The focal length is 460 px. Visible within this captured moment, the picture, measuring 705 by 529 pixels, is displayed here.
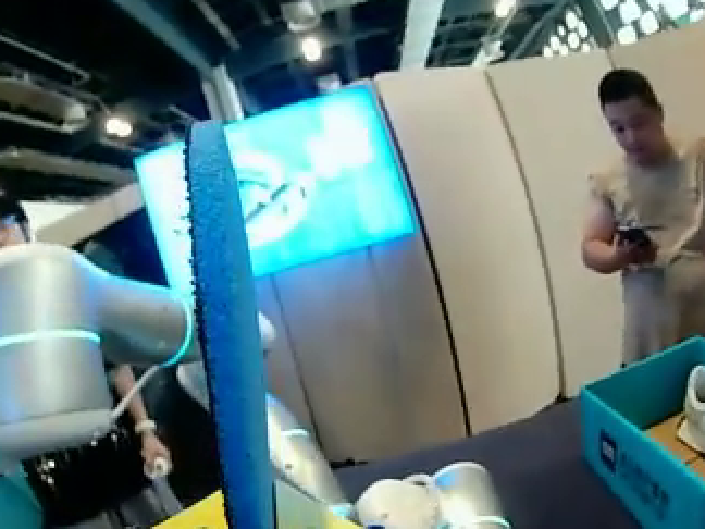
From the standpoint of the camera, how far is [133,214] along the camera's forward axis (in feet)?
7.459

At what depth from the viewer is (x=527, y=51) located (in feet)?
18.250

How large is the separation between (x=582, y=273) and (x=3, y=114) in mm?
5369

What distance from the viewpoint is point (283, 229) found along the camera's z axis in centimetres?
184.0

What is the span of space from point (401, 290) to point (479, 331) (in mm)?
426

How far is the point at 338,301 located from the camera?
6.813ft

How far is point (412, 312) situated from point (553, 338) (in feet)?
2.765

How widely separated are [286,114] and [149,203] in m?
0.688

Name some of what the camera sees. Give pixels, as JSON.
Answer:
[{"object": "insole", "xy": [225, 345]}]

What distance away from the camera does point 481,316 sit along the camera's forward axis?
2046mm

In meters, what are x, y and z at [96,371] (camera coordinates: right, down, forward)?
(-0.218, 0.090, 0.342)

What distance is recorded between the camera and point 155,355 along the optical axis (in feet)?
1.595

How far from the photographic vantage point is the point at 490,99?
7.022 feet

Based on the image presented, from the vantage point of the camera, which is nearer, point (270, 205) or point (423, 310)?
point (270, 205)

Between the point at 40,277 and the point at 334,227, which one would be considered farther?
the point at 334,227

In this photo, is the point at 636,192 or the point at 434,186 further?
the point at 434,186

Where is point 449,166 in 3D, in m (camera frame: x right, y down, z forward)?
(0.446, -0.442, 2.015)

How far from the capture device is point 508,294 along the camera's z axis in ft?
6.901
